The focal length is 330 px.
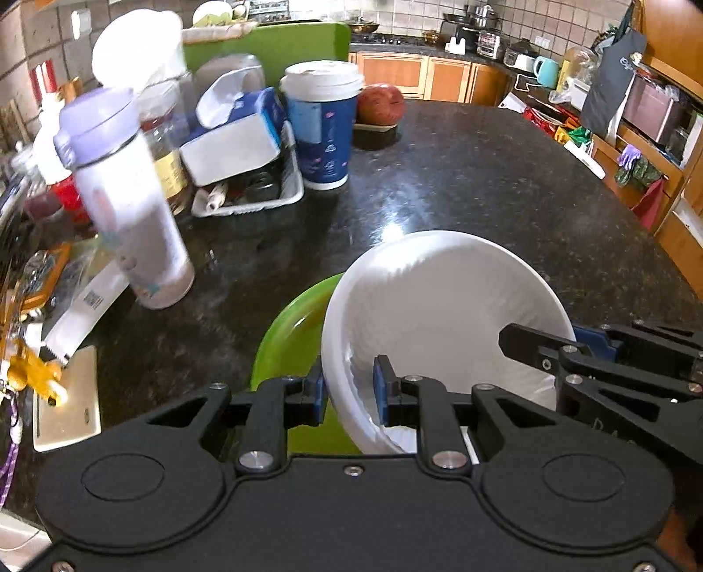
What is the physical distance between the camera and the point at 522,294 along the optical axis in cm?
17.2

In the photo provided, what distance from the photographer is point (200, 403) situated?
0.083 m

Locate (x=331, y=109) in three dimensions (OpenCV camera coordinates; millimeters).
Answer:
(-27, -190, 316)

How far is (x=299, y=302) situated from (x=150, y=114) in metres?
0.262

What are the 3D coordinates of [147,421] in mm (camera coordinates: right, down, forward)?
(-54, 35, 67)

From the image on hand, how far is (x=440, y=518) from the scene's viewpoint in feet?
0.147

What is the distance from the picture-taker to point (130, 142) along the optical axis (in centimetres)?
17.7

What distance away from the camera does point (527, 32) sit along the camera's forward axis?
1.896m

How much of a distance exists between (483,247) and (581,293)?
23.5 centimetres

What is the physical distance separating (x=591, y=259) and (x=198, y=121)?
1.700 ft

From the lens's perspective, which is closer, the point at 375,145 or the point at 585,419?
the point at 585,419

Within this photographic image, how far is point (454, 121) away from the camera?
0.604 m

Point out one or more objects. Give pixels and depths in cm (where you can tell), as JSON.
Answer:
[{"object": "blue paper cup", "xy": [325, 132], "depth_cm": 33.8}, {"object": "dark granite counter", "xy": [483, 185], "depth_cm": 44.0}, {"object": "gold-coloured phone", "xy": [66, 403]}, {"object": "purple-lidded bottle", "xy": [128, 211], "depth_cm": 20.0}]

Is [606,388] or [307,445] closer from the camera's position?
[606,388]

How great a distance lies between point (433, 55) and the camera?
86.02 inches

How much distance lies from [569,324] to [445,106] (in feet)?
2.256

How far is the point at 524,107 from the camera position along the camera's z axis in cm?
205.8

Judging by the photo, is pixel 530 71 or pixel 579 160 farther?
pixel 530 71
